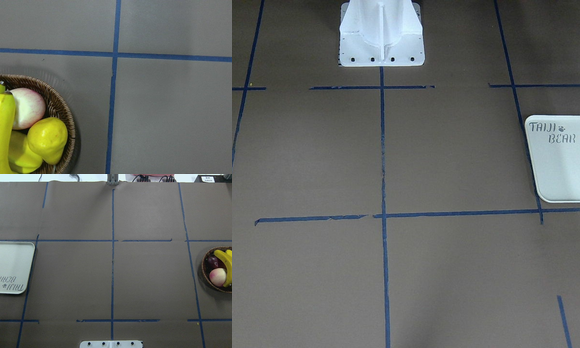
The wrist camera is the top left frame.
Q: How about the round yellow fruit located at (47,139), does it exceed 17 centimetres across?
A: No
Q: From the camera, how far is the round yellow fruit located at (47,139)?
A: 0.286 metres
